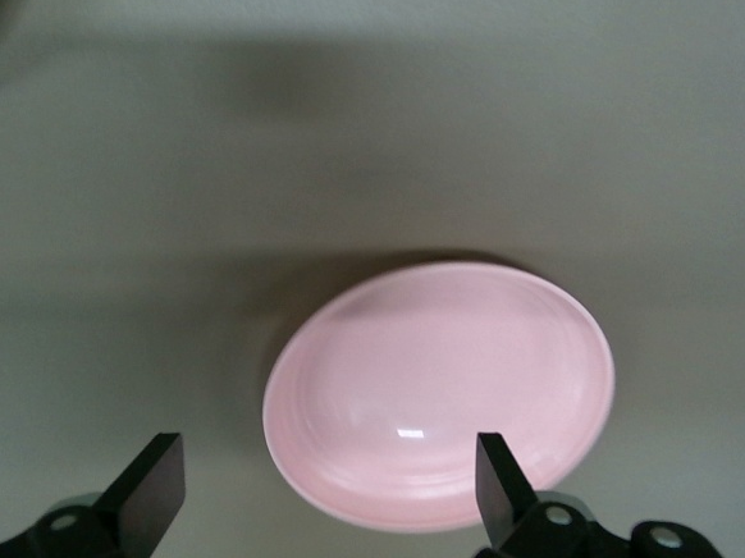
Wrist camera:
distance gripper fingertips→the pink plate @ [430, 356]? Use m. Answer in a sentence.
Distance is 0.131 meters.

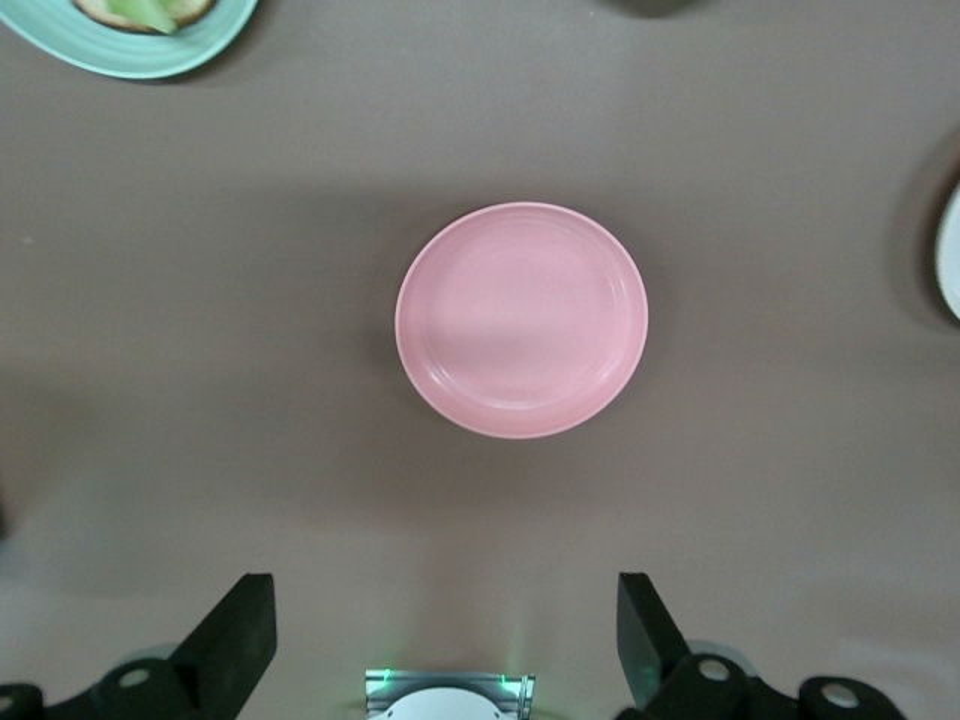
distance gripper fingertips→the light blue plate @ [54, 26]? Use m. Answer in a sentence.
Distance is 0.435 meters.

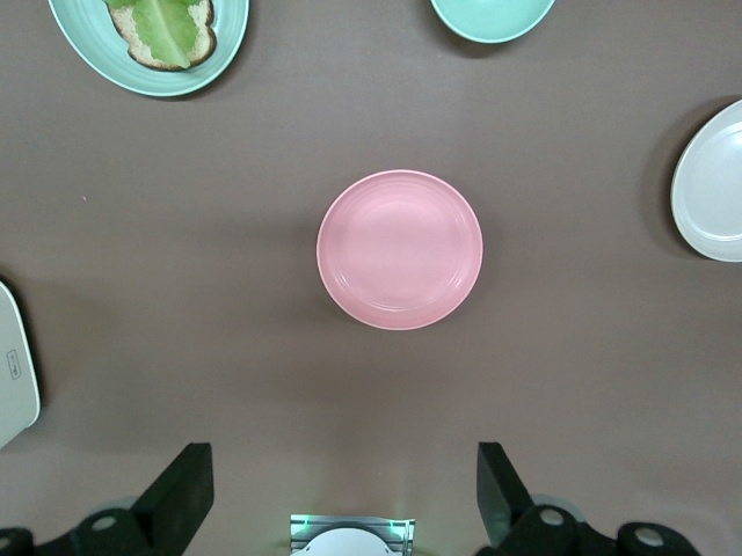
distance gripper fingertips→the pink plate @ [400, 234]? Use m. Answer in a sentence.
Distance is 0.407 meters.

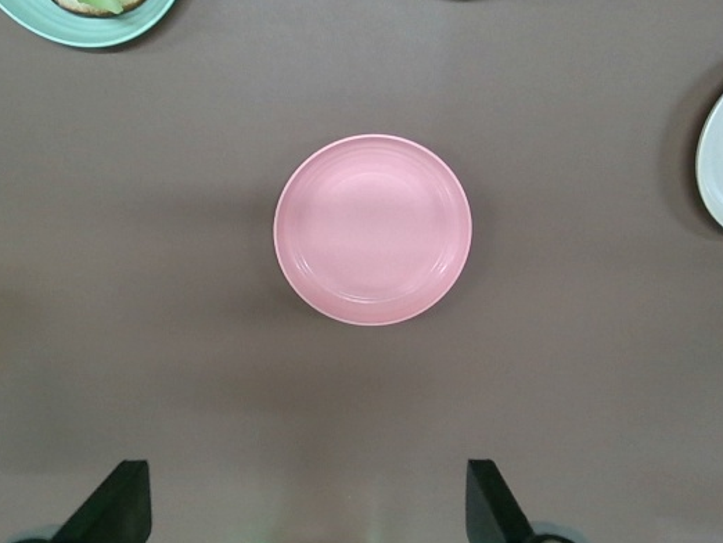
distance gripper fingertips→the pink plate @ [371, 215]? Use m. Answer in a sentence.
Distance is 0.408 meters.

